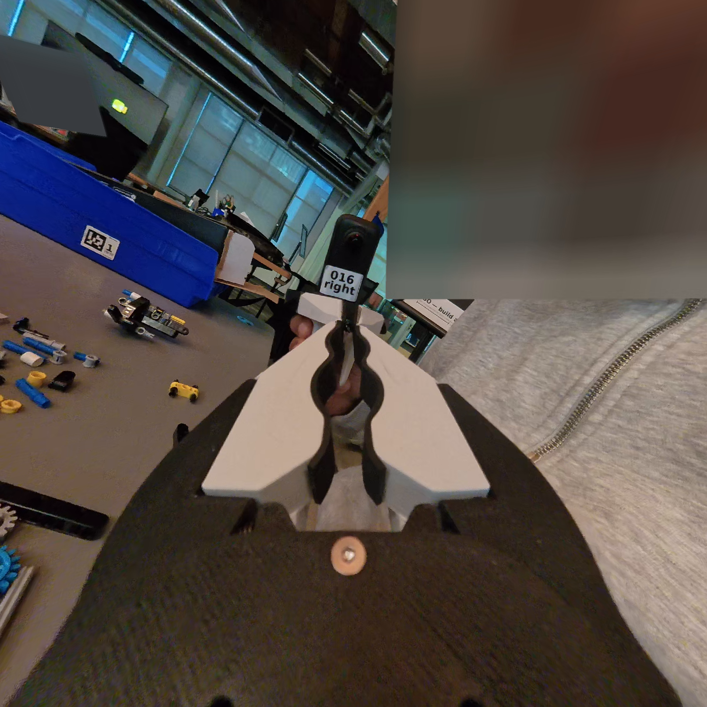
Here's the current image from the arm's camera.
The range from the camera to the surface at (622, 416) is fifteen centimetres.
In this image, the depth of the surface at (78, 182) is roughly thirty-eight centimetres.
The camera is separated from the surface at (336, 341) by twelve centimetres.
